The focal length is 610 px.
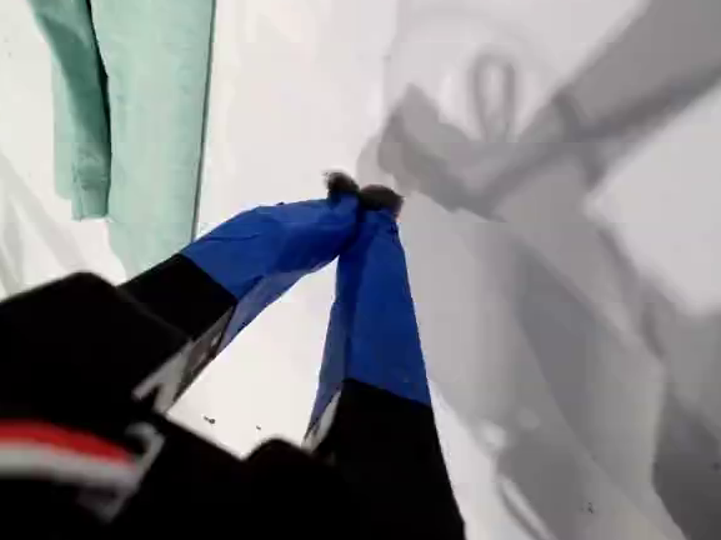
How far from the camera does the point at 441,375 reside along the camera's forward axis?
19.1 cm

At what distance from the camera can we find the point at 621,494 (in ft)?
0.52

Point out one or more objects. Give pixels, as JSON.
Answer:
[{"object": "shirt", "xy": [140, 89]}]

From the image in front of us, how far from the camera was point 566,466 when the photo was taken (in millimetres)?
167

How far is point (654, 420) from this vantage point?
146 mm

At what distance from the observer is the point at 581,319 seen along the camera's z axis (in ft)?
0.50

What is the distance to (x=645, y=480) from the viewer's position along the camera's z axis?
0.15m

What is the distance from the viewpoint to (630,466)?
153 millimetres

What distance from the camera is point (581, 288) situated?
15.0cm
